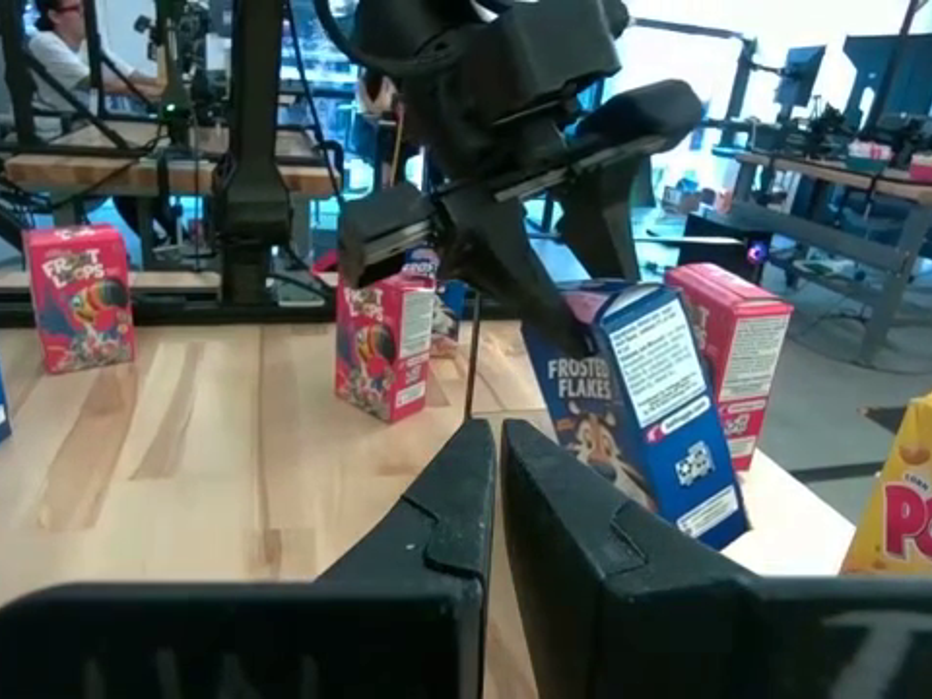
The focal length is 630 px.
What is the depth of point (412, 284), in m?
0.50
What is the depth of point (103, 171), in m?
1.58
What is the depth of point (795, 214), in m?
3.66
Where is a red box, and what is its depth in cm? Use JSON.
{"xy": [78, 255], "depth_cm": 53.2}
